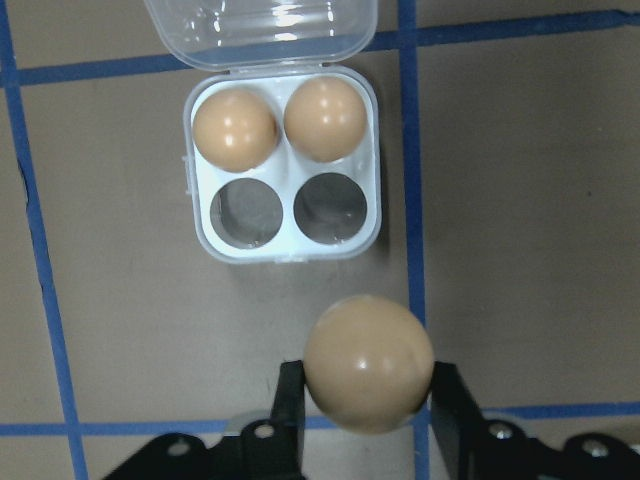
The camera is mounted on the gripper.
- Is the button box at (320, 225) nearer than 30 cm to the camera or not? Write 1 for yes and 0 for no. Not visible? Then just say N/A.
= N/A
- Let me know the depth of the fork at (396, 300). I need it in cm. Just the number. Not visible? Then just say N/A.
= N/A
